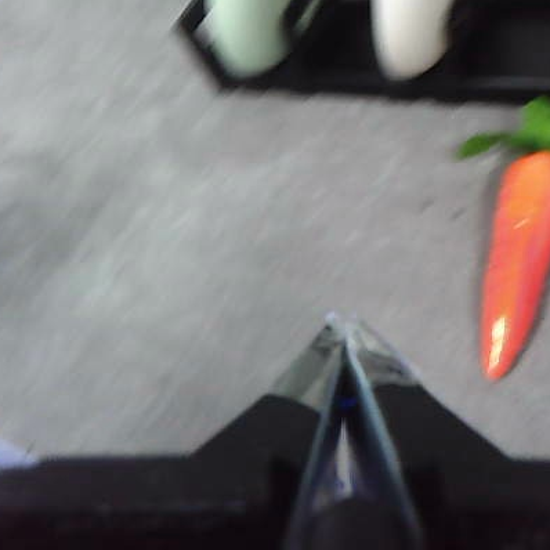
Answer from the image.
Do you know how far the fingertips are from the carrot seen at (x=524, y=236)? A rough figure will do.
251 mm

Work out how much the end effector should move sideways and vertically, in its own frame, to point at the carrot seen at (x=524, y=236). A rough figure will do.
right: 104 mm and down: 70 mm

